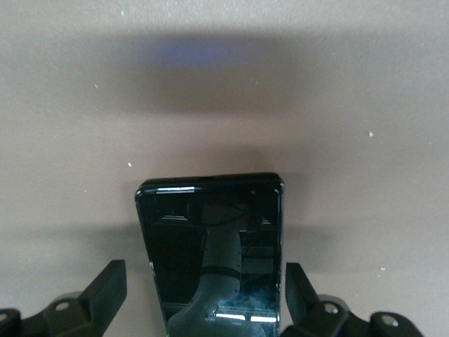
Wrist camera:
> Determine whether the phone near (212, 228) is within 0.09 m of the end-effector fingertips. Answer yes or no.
Yes
